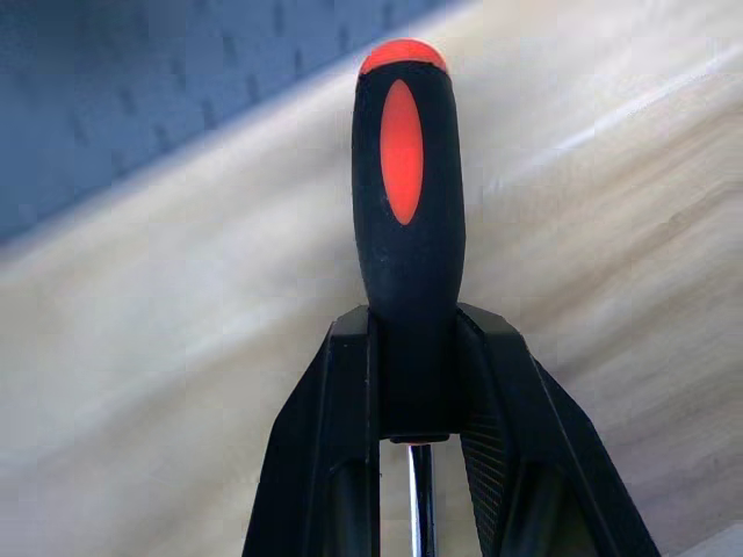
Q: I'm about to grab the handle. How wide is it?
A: about 2 cm
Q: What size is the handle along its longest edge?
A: about 6 cm
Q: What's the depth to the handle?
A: about 8 cm
